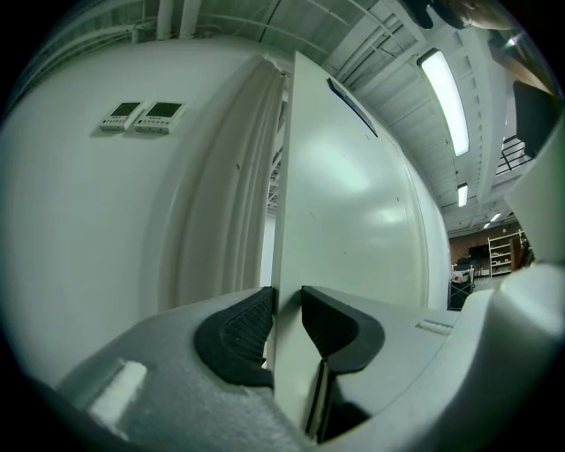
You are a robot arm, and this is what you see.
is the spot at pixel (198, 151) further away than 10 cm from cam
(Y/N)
Y.
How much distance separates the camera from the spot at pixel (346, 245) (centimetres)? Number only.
14.4
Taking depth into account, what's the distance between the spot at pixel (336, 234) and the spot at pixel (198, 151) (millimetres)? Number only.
235
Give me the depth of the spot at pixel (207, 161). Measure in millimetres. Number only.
180
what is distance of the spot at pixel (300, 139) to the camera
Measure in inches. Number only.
5.9
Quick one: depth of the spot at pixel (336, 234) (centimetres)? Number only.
14.1
